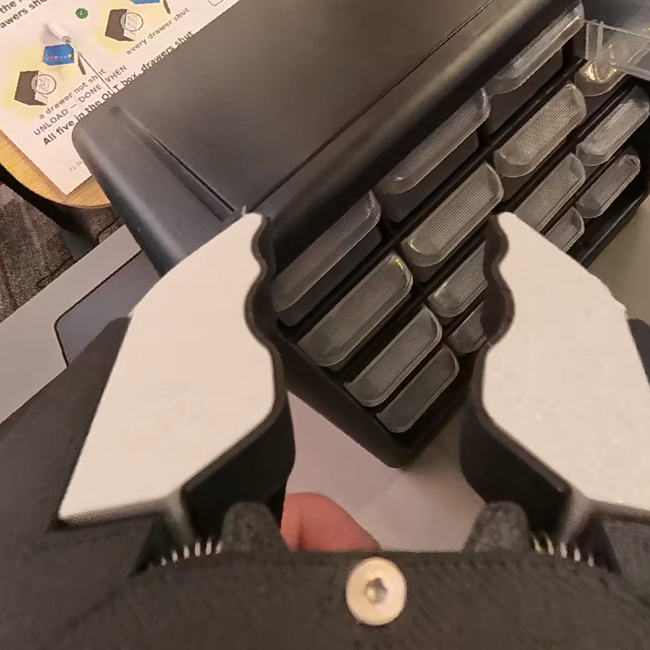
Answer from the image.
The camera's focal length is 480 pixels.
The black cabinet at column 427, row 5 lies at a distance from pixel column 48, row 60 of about 0.24 m.
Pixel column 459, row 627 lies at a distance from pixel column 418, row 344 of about 0.19 m.
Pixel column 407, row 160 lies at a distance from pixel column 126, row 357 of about 0.12 m.
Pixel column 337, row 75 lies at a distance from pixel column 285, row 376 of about 0.12 m.
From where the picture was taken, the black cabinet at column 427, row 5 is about 0.17 m away.
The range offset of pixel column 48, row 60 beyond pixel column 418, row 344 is 0.05 m.
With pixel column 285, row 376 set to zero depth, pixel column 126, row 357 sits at -0.10 m.
